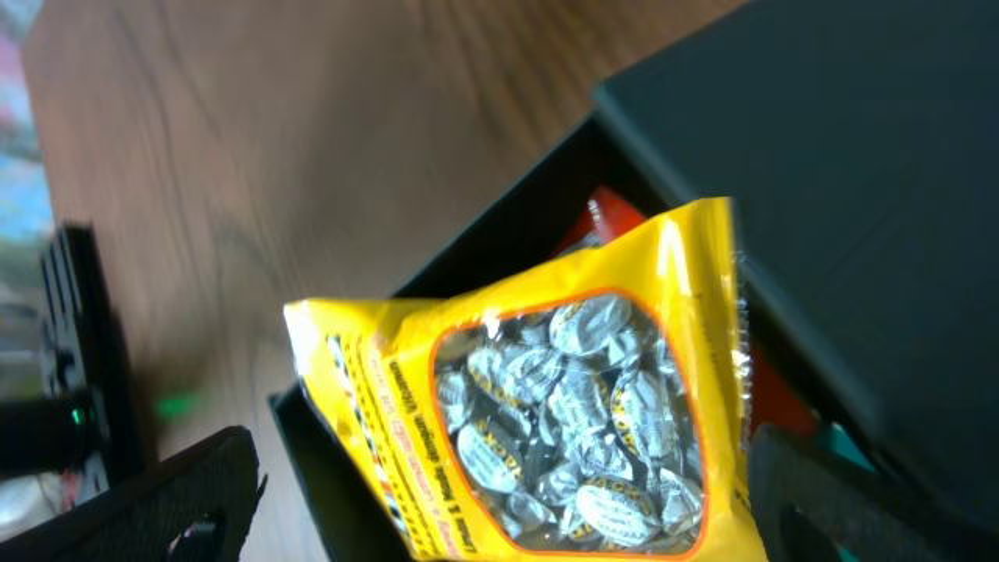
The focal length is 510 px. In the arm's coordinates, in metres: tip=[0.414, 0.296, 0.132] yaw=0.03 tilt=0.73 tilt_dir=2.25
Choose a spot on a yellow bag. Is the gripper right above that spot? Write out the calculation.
Yellow bag: at (545, 414)
Where the gripper would land: (593, 424)
Error right in the picture ≈ -0.015 m
Error up in the picture ≈ 0.002 m
Picture right, in the arm's axes = (cos(yaw), sin(yaw)) = (cos(0.03), sin(0.03)) = (1.000, 0.030)
Picture up, in the arm's axes = (-sin(yaw), cos(yaw)) = (-0.030, 1.000)
Move = error right * picture right + error up * picture up = -0.015 * (1.000, 0.030) + 0.002 * (-0.030, 1.000) = (-0.015, 0.002) m
Target = tip + move = (0.414, 0.296) + (-0.015, 0.002) = (0.399, 0.298) m
Distance to move = sqrt((-0.015)^2 + 0.002^2) = 0.015 m
Lined up (within 0.02 m)? 0.015 < 0.02, so yes
